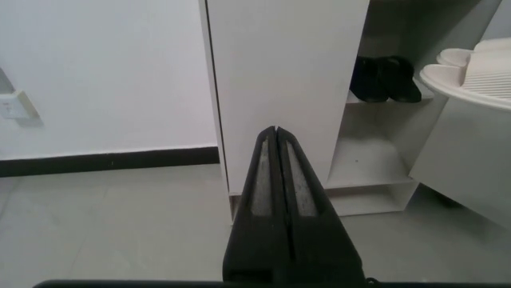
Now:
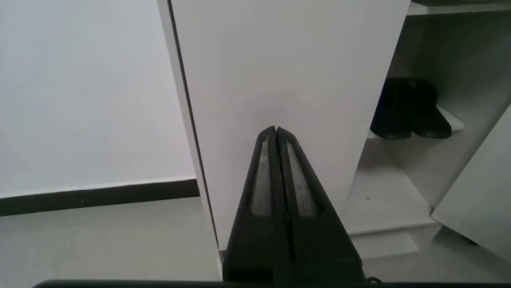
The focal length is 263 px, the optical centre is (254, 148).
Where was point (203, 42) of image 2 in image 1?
[230, 13]
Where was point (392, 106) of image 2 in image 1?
[375, 79]
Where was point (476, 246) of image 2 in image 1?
[450, 206]
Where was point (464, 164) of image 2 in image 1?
[433, 126]
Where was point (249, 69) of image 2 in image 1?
[261, 34]
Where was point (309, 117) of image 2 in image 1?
[304, 74]
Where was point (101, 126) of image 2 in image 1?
[133, 95]
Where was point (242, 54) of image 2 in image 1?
[256, 23]
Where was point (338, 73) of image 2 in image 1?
[325, 40]
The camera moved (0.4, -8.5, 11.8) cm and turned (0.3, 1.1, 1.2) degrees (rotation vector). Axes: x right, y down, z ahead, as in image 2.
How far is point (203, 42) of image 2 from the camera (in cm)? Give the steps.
Same point in image 1: (230, 13)
Lens distortion: small
With the camera's turn undone = (230, 13) rotated by (-0.3, -1.1, -1.2) degrees = (222, 15)
Shift in y = 15 - 42 = -27 px
Pixels from centre = 15 - 148 = -133 px
Depth = (focal length * move down - pixels from centre * move ahead) / shift = (263 * (-8.5) - (-133) * 11.8) / (-27) = (-2235.5 - (-1569.4)) / (-27) = -666.1 / (-27) = 24.7 cm
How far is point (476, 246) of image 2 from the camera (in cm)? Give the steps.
Same point in image 1: (450, 206)
Lens distortion: small
With the camera's turn undone = (450, 206) rotated by (-0.3, -1.1, -1.2) degrees = (444, 203)
Shift in y = 203 - 246 = -43 px
Pixels from centre = 203 - 148 = 55 px
Depth = (focal length * move down - pixels from centre * move ahead) / shift = (263 * (-8.5) - 55 * 11.8) / (-43) = (-2235.5 - 649) / (-43) = -2884.5 / (-43) = 67.1 cm
